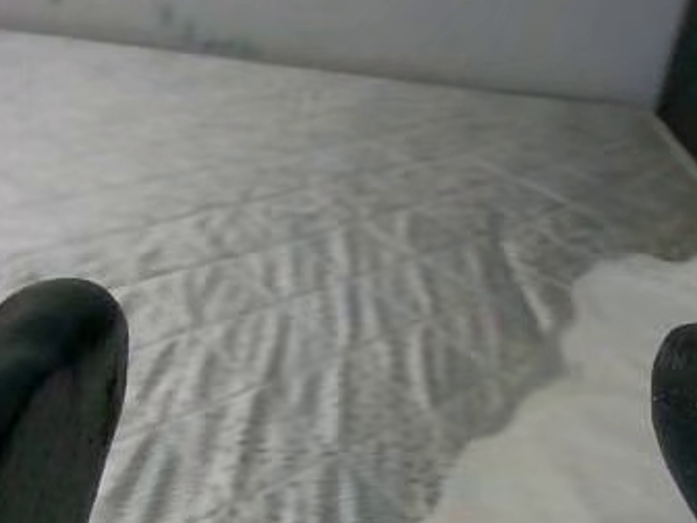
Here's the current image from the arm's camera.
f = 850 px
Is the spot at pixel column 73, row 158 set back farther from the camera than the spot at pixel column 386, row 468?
yes
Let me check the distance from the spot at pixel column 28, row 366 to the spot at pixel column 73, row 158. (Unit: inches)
39.9
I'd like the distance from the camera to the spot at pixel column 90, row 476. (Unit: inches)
3.7
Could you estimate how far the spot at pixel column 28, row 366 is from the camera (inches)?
3.0
